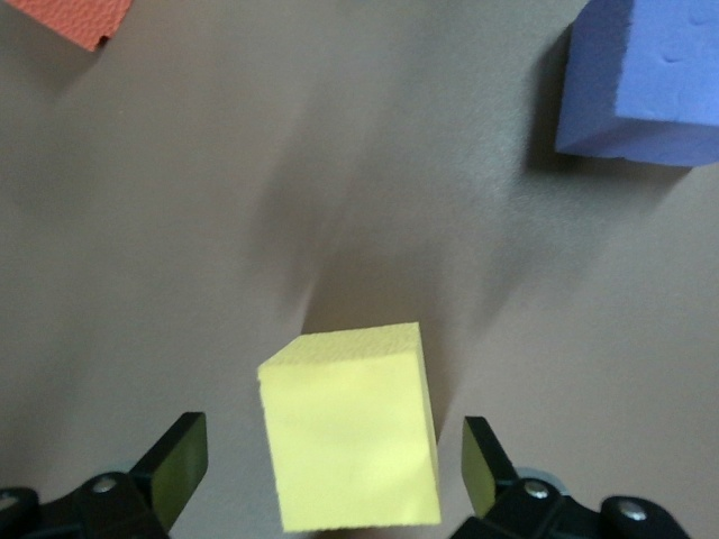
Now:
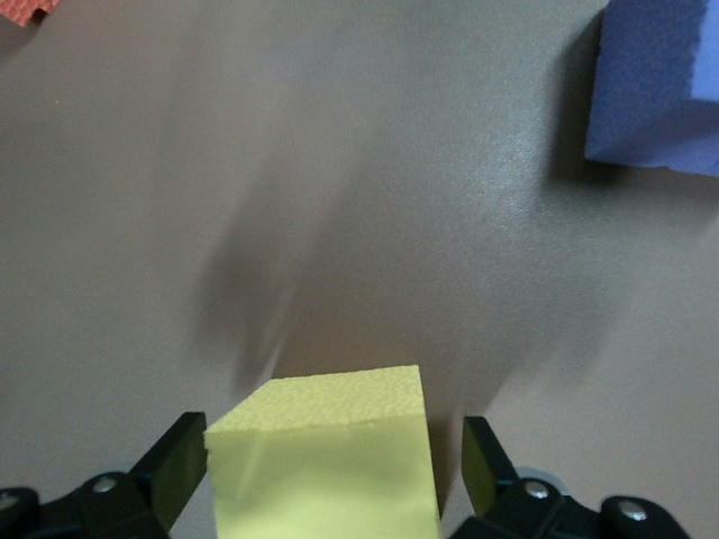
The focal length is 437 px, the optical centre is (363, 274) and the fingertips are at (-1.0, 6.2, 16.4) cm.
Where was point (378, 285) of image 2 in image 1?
[385, 258]
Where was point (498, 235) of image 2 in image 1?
[483, 216]
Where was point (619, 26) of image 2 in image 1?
[581, 43]
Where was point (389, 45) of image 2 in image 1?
[391, 58]
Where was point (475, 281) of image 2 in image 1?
[464, 254]
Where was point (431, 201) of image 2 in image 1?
[428, 189]
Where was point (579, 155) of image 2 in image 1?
[550, 148]
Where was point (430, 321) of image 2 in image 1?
[428, 287]
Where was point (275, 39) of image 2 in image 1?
[298, 55]
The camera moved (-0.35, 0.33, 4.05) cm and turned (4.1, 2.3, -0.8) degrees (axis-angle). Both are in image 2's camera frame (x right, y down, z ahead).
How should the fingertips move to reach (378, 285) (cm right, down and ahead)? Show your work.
In image 1: (385, 258)
Lens distortion: small, but the point shifts too little to triangulate reliably
Depth by eye ~ 17.1 cm
Right of the camera = (x - centre x) * depth / focal length = (378 - 363) * 17.1 / 437 = 0.6 cm
Down from the camera = (y - centre y) * depth / focal length = (285 - 274) * 17.1 / 437 = 0.4 cm
Offset = (right, down, depth) - fingertips = (0.6, 0.4, 17.1) - (-1.0, 6.2, 16.4) = (1.6, -5.8, 0.7) cm
Between the fingers? no
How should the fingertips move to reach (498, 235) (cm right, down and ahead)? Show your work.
In image 1: (483, 216)
Lens distortion: small
Without the rotation = (483, 216) rotated by (-4.1, -2.3, 0.8) degrees = (464, 250)
Disparity in x = 464 - 498 = -34 px
Pixels from centre = 464 - 363 = 101 px
Depth = (focal length * move right - pixels from centre * move ahead) / disparity = (437 * (-0.35) - 101 * 4.05) / (-34) = (-152.95 - 409.05) / (-34) = -562 / (-34) = 16.5 cm
Right of the camera = (x - centre x) * depth / focal length = (498 - 363) * 16.5 / 437 = 5.1 cm
Down from the camera = (y - centre y) * depth / focal length = (235 - 274) * 16.5 / 437 = -1.5 cm
Offset = (right, down, depth) - fingertips = (5.1, -1.5, 16.5) - (-1.0, 6.2, 16.4) = (6.1, -7.7, 0.1) cm
Between the fingers? no
